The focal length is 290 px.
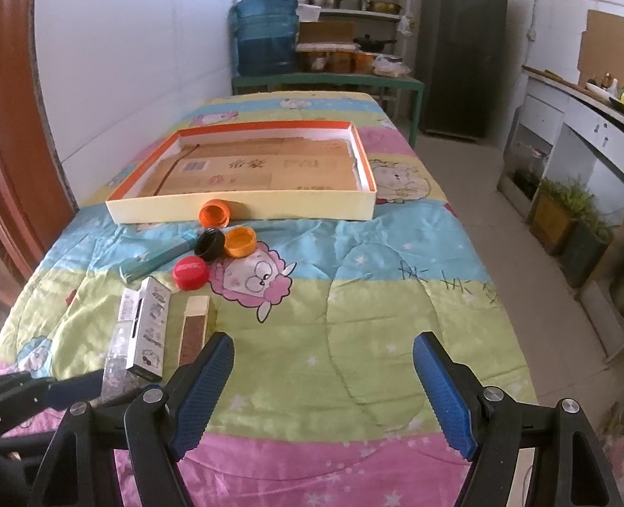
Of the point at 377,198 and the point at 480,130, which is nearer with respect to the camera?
the point at 377,198

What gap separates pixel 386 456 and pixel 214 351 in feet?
0.36

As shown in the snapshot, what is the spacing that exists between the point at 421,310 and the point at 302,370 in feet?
0.32

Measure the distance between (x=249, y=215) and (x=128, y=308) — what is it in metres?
0.15

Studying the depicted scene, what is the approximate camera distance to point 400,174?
358mm

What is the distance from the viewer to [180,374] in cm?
8.3

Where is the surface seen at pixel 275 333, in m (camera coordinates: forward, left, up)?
(0.189, 0.025, -0.054)

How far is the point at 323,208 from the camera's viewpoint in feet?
0.89

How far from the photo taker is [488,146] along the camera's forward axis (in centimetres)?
195.2

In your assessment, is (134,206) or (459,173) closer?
(134,206)

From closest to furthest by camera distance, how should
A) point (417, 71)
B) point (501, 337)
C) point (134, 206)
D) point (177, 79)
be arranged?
point (501, 337) < point (134, 206) < point (177, 79) < point (417, 71)

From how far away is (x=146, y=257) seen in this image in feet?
0.76

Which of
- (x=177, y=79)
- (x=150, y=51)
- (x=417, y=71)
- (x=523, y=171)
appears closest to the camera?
(x=150, y=51)

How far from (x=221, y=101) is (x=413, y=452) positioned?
867mm

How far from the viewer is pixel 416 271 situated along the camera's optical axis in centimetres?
23.1

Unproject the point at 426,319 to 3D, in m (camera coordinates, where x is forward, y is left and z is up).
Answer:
(0.195, -0.083, -0.048)

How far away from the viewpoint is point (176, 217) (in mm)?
279

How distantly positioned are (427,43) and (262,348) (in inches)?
90.13

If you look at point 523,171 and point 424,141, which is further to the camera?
point 424,141

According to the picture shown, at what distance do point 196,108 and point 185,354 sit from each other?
786mm

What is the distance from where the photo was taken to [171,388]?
0.249ft

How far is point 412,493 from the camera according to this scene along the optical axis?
10.8 centimetres

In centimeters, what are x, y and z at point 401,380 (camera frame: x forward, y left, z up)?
(16.1, -5.5, -8.0)
